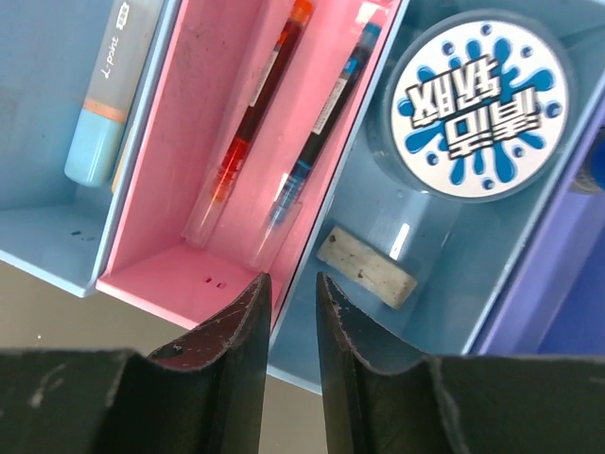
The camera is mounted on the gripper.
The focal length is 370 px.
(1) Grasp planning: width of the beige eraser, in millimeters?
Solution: 20 mm
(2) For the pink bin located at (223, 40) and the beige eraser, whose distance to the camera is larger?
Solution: the beige eraser
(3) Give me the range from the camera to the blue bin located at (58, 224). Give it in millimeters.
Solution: 191 mm
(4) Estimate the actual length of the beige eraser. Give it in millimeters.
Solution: 54 mm
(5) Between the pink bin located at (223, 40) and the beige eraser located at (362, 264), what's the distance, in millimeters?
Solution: 130 mm
